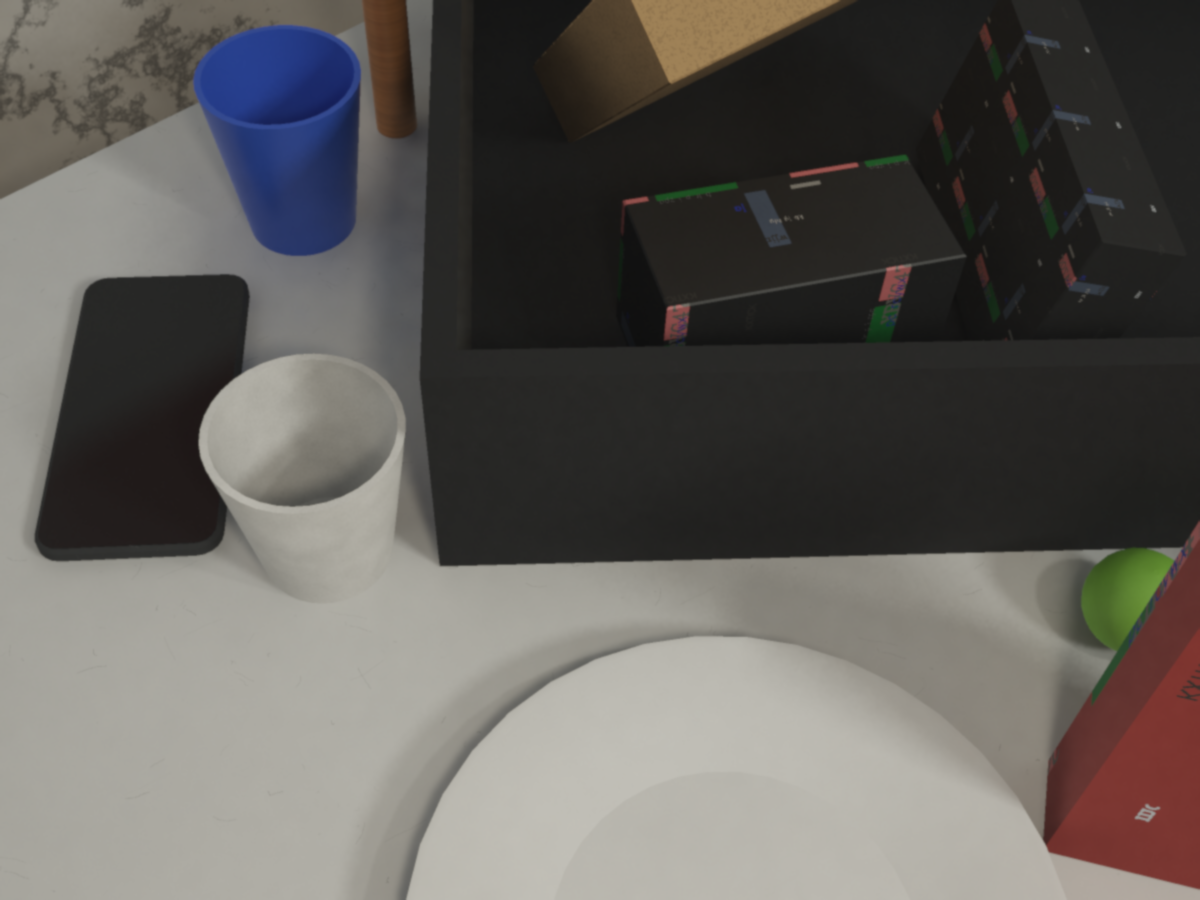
[request] Planning a pinch grasp on the cup at column 309, row 459: how wide is it? Report lengths in cm. Just the number.
[reply] 7.1
[request] Checking: how far is the phone from my camera right now? Report lengths in cm. Just the number.
[reply] 62.4
